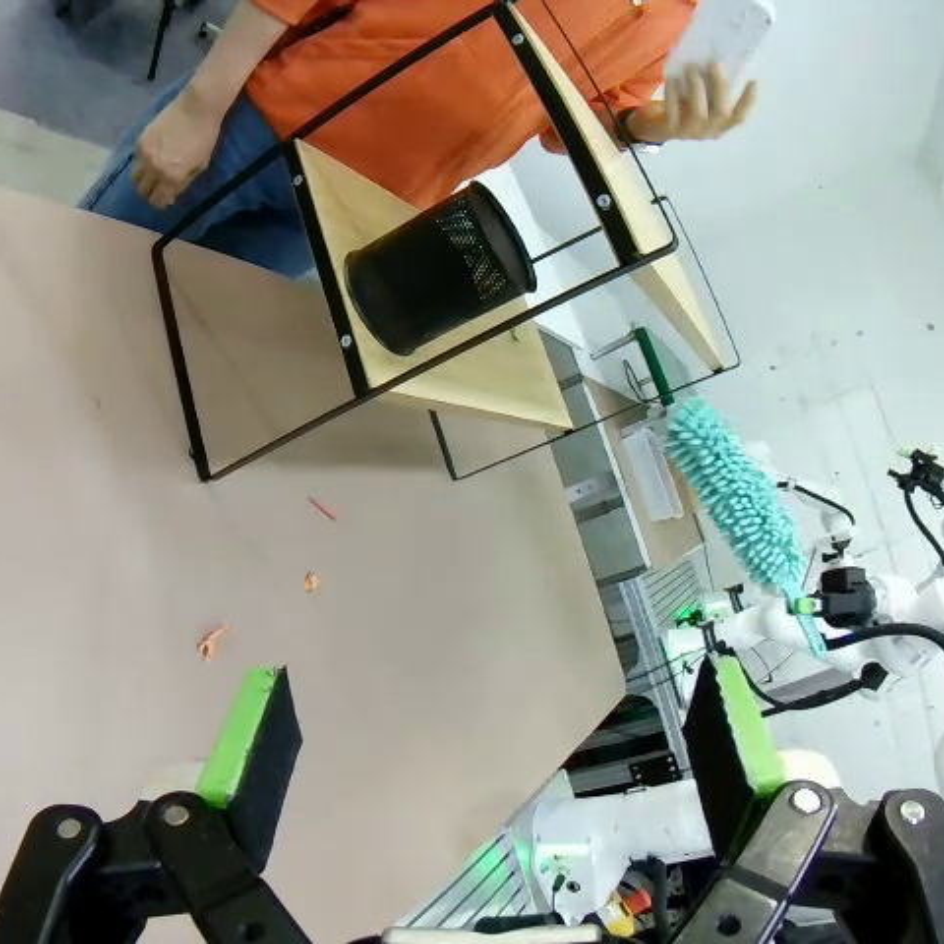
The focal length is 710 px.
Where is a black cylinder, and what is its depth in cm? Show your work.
Position in the image: (453, 264)
Opposite edges: (361, 318), (514, 229)
Apparent size = sqrt((514 - 361)^2 + (318 - 229)^2) = 177 px
Actual size ≈ 10.7 cm
Distance = focal length * actual size / apparent size = 710 * 10.7 / 177 = 42.9 cm
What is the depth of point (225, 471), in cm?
54.4
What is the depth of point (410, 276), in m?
0.409
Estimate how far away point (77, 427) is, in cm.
45.9
